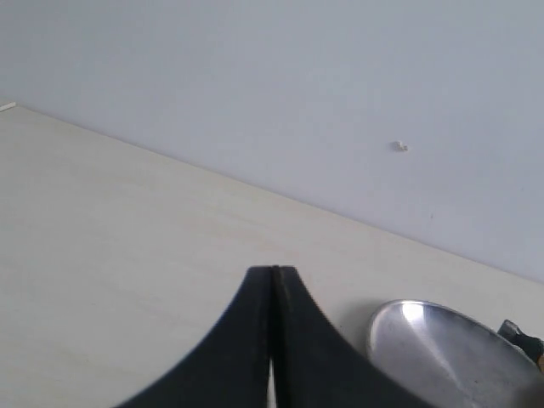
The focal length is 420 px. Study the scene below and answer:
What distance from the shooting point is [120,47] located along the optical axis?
1.815ft

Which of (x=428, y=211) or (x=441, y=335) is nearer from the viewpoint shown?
(x=441, y=335)

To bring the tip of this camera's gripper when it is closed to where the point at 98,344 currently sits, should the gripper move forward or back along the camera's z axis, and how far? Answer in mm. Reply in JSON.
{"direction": "forward", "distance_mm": 178}

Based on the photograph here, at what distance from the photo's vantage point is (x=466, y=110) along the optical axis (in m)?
0.543

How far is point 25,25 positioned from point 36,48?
30 millimetres

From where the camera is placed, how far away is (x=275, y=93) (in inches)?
22.00

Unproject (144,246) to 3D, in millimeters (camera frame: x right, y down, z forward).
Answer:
(-124, 60, 414)

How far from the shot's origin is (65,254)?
36.7cm

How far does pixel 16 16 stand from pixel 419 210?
60.8 cm

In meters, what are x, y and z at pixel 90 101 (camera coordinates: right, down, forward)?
(-0.253, -0.118, 0.592)

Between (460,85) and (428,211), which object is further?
(428,211)

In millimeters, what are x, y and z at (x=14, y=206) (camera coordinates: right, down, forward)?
(-244, 21, 402)

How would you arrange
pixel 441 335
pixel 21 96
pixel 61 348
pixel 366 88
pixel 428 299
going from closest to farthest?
pixel 61 348 < pixel 441 335 < pixel 428 299 < pixel 366 88 < pixel 21 96

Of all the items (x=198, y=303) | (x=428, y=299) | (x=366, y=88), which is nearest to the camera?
(x=198, y=303)

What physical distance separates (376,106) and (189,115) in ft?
0.837

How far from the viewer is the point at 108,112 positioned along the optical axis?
59.7cm

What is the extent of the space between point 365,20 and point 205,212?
301 mm

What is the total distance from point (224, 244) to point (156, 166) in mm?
183

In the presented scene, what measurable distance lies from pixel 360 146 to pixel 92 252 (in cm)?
36.6

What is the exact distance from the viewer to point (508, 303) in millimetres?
560

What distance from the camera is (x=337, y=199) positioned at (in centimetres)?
62.0

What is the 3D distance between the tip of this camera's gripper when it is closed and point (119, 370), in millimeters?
217

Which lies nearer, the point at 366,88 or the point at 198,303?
the point at 198,303

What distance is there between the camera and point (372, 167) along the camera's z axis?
592 mm

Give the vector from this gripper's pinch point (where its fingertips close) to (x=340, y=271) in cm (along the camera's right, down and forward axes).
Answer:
(8.0, 6.9, 36.9)

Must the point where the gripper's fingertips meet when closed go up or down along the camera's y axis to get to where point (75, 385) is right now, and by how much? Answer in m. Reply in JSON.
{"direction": "down", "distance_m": 0.094}

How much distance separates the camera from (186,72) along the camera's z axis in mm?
559
